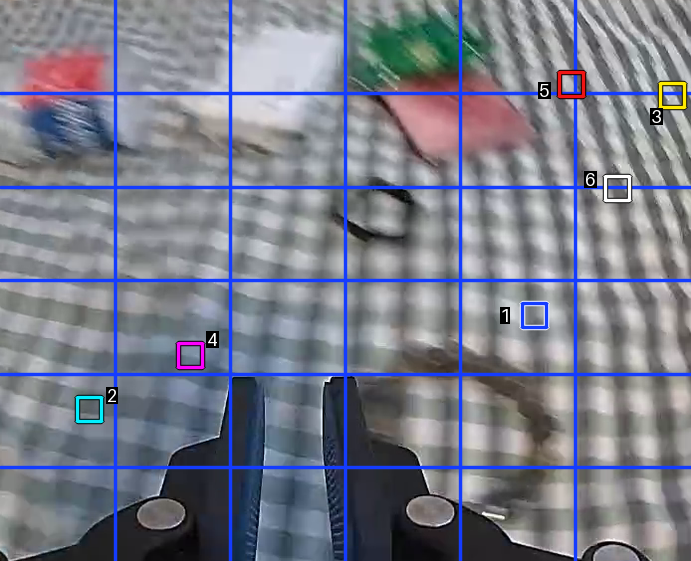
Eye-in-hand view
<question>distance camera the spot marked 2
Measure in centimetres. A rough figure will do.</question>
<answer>Approximately 23 cm.</answer>
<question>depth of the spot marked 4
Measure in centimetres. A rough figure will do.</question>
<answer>I'd estimate 25 cm.</answer>
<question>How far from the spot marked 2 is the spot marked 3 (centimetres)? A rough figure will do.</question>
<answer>~38 cm</answer>
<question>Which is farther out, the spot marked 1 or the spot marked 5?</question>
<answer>The spot marked 5 sits farther back.</answer>
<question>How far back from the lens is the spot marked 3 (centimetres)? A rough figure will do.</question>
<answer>I'd estimate 35 cm.</answer>
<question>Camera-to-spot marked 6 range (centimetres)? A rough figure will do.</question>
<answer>Approximately 30 cm.</answer>
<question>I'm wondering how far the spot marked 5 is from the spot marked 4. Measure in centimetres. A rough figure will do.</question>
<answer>They're about 28 cm apart.</answer>
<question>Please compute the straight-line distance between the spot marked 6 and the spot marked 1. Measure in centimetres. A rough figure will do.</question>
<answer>The distance is about 10 cm.</answer>
